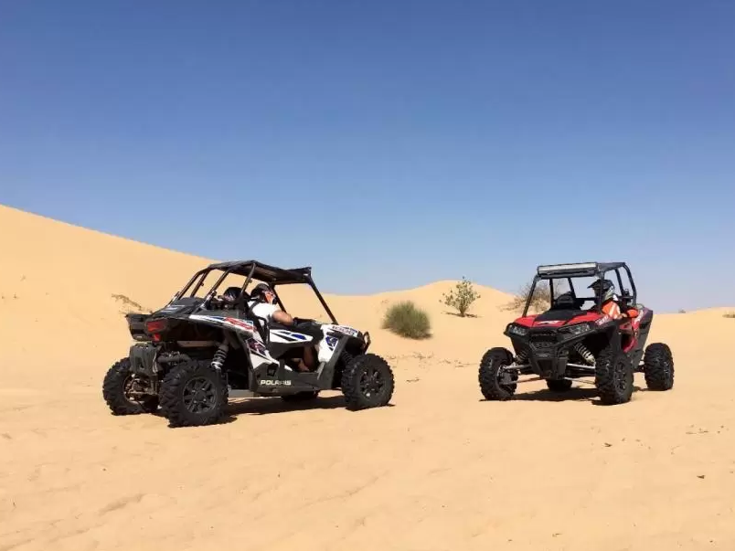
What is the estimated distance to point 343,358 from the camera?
9.78 meters

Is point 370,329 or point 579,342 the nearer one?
point 579,342

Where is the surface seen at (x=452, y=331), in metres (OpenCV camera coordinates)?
(3.60, 2.36, 29.31)

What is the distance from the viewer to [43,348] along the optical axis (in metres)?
17.2

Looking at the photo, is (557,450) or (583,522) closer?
(583,522)

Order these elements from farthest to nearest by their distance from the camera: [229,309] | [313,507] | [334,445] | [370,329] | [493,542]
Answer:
[370,329] > [229,309] > [334,445] > [313,507] > [493,542]

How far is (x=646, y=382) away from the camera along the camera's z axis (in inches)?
432

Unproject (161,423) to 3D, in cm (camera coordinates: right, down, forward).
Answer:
(-240, 173, 826)

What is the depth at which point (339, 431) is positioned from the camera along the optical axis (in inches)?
305

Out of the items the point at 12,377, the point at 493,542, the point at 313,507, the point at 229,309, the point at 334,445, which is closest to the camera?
the point at 493,542

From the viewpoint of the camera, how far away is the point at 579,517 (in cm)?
442

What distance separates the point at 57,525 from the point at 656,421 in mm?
6153

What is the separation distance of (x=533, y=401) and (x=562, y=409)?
0.94m

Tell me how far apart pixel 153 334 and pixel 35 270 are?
17.0 meters

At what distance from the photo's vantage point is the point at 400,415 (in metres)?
8.85

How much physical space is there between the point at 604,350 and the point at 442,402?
2.40 m

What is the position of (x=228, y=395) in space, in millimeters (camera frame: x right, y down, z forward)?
(-1699, 1469, 8618)

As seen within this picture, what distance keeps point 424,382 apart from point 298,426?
18.5ft

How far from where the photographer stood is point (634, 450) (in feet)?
20.6

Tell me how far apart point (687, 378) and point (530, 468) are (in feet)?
27.8

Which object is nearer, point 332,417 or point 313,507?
point 313,507

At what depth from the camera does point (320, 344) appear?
9.37 meters

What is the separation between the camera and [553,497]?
4869 millimetres
